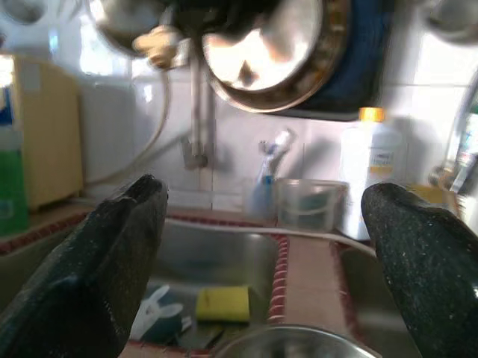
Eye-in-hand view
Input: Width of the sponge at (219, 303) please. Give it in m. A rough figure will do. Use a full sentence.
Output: Side to side, the width of the sponge at (219, 303) is about 0.06 meters.
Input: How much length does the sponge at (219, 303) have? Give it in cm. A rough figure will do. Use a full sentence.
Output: The maximum extent of the sponge at (219, 303) is roughly 9 centimeters.
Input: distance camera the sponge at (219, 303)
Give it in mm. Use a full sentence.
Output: The sponge at (219, 303) has a depth from the camera of 532 millimeters.
